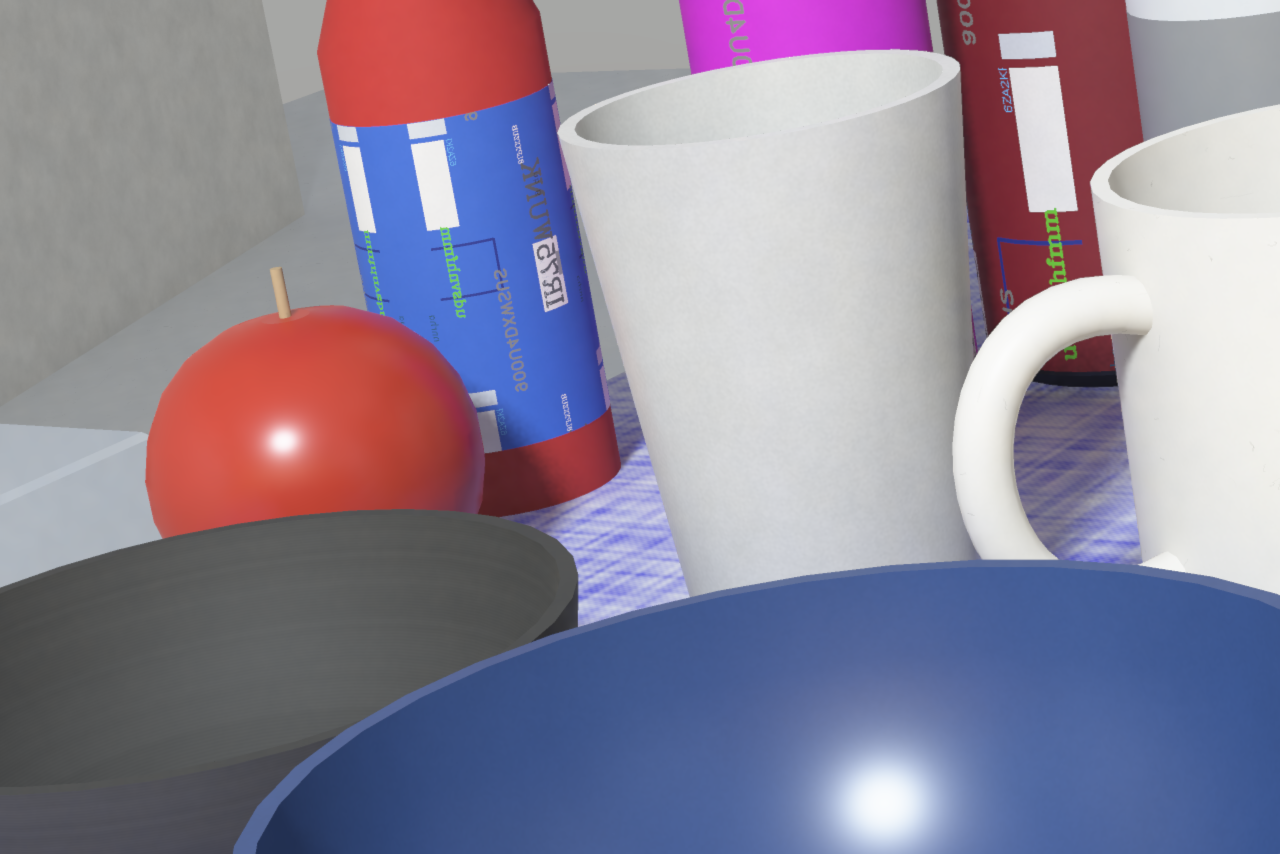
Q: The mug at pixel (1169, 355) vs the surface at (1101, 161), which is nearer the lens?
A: mug at pixel (1169, 355)
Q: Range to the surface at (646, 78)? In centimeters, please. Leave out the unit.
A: 643.0
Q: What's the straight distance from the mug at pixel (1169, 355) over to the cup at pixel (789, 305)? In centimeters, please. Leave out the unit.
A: 6.3
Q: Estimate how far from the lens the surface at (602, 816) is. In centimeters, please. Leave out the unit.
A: 49.7
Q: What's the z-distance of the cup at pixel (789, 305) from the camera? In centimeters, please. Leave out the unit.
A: 58.2
